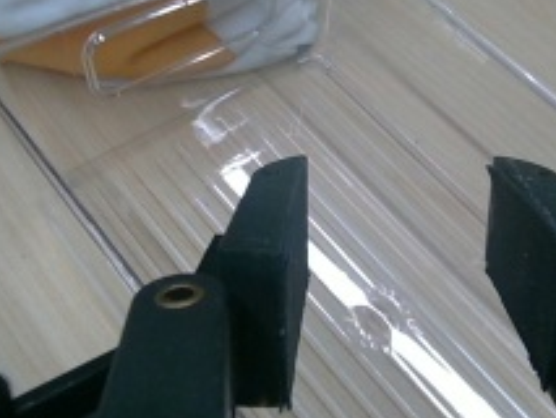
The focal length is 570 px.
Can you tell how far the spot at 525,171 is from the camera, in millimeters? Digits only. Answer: 90
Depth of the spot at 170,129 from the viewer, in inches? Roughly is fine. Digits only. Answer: 11
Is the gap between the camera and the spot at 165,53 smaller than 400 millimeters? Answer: yep
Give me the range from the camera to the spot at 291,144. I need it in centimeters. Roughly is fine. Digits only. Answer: 27
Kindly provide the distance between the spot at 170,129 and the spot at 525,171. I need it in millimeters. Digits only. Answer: 201
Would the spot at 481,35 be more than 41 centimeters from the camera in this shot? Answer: nope
